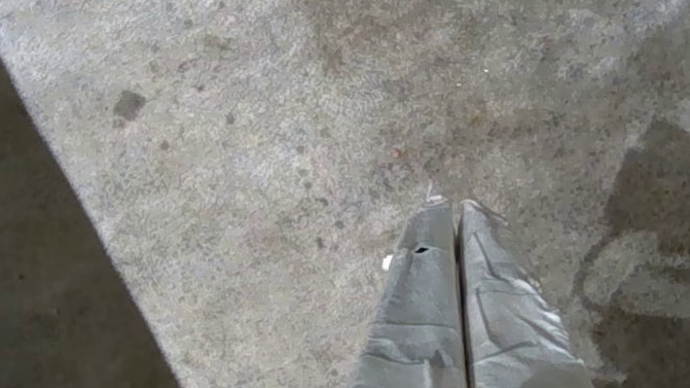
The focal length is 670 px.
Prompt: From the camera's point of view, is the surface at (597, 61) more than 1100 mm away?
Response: No.

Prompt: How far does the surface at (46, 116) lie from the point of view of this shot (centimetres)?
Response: 51.0 cm.

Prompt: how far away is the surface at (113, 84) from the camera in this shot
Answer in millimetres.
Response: About 502 mm.

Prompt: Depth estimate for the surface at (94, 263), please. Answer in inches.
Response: The surface at (94, 263) sits about 20.6 in away.

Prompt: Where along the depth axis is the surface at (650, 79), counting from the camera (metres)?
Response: I'd estimate 0.460 m.

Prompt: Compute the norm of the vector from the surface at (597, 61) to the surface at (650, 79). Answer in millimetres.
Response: ~40 mm

